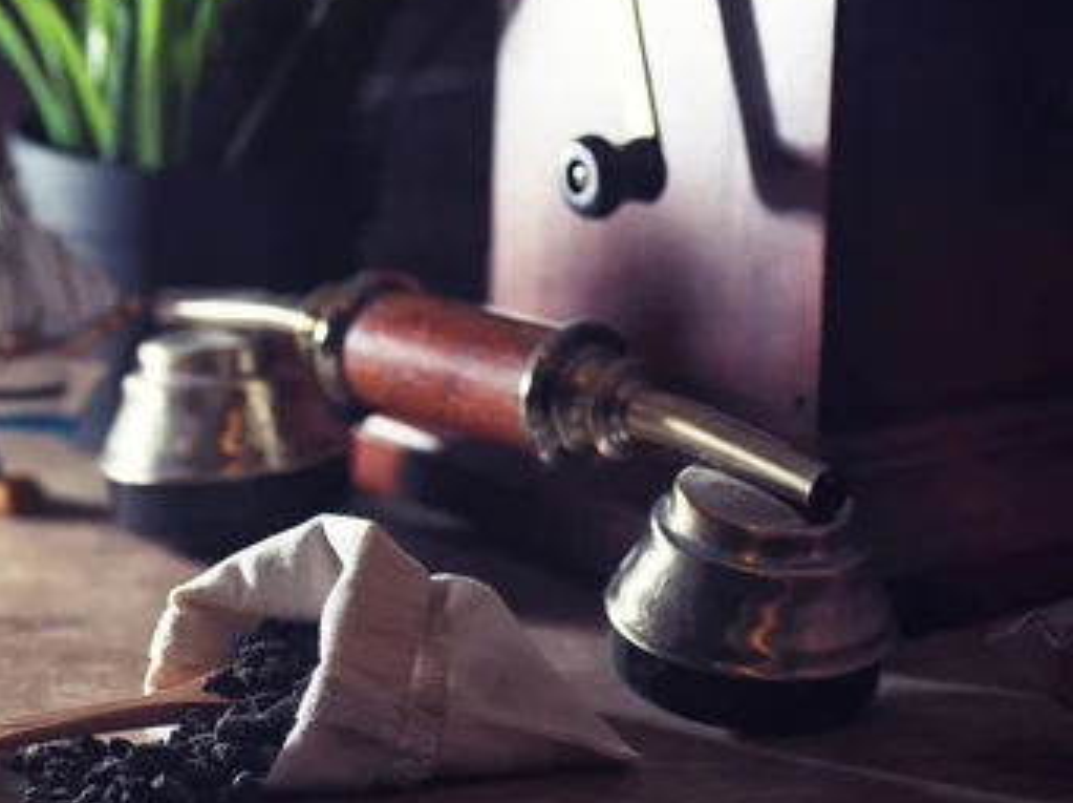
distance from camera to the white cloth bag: 99.5 cm
